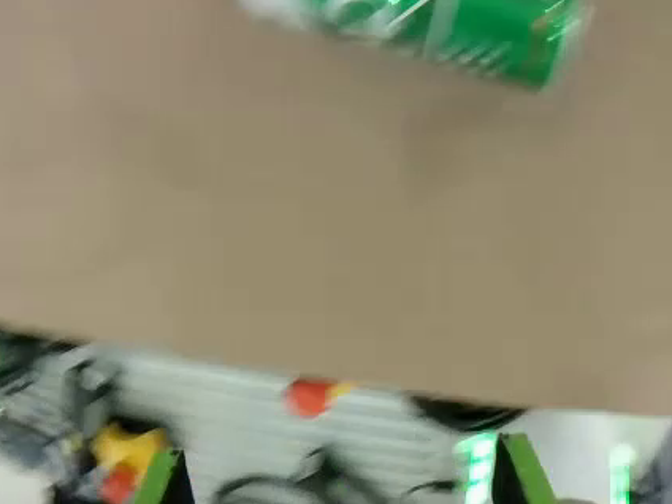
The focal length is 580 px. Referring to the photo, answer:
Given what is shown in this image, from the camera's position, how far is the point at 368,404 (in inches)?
23.07

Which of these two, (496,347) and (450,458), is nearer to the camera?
(496,347)

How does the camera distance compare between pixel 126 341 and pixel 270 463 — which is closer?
pixel 126 341

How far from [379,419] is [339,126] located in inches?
15.16

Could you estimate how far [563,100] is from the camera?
256 millimetres

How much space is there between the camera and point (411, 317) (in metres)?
0.353

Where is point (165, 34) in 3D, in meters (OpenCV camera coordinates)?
(-0.091, -0.120, 0.291)

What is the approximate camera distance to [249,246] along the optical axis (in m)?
0.357

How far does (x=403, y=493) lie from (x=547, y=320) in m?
0.410

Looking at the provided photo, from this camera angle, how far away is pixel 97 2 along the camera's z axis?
290 mm

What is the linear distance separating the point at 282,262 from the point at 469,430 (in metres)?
0.237

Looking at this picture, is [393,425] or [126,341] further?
[393,425]

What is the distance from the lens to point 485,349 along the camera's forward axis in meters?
0.351

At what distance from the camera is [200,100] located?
0.309m

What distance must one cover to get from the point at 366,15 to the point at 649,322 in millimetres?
241

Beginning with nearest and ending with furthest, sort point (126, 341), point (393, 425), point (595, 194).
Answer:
point (595, 194) → point (126, 341) → point (393, 425)

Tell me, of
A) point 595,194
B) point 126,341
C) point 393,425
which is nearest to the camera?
point 595,194

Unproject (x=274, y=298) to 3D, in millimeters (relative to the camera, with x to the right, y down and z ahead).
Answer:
(-40, 30, 375)

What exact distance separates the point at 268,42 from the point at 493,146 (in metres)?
0.125

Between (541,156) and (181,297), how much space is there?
26.0cm

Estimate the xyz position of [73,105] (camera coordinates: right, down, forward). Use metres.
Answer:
(-0.165, -0.096, 0.334)

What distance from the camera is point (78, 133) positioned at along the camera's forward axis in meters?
0.345

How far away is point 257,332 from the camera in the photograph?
39.6 centimetres
